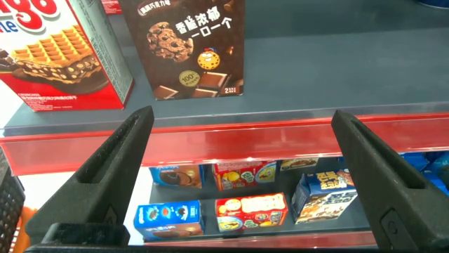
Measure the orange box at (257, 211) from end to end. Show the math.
Real size ≈ 13.9 cm
Endpoints: (216, 216), (287, 208)
Size in the image = √((287 − 216)² + (216 − 208)²) = 71 px
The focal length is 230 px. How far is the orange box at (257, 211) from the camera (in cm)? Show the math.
Distance from the camera = focal length × real size ÷ size in the image = 230 × 13.9 ÷ 71 = 45.0 cm
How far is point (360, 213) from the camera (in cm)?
50.3
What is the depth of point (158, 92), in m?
0.220
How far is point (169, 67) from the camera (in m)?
0.198
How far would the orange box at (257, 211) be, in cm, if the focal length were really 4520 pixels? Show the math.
Distance from the camera = focal length × real size ÷ size in the image = 4520 × 13.9 ÷ 71 = 884.9 cm
